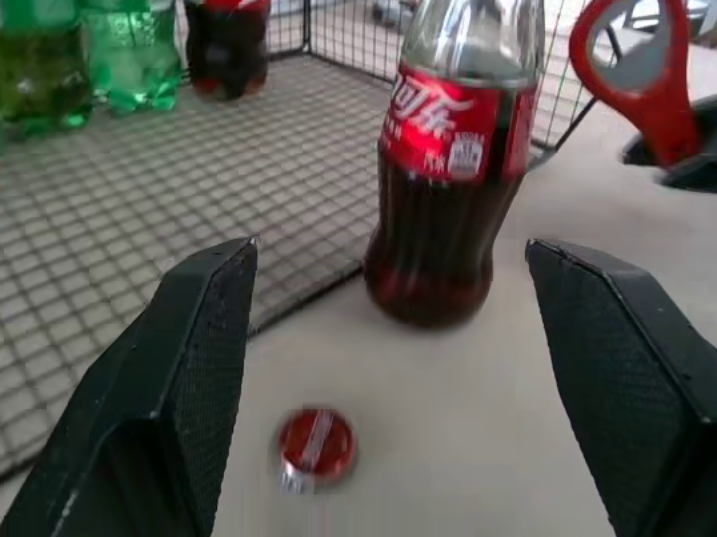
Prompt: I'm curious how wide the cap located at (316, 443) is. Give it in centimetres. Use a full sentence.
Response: The cap located at (316, 443) is approximately 2.7 cm in width.

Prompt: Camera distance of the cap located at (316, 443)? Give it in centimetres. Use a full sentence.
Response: The distance between the lens and the cap located at (316, 443) is 17.6 cm.

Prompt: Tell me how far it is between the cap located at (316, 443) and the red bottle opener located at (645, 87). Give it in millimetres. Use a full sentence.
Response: The cap located at (316, 443) and the red bottle opener located at (645, 87) are 206 mm apart.

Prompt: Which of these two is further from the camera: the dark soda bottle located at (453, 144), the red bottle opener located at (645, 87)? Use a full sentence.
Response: Between the dark soda bottle located at (453, 144) and the red bottle opener located at (645, 87), the object deeper in the scene is the red bottle opener.

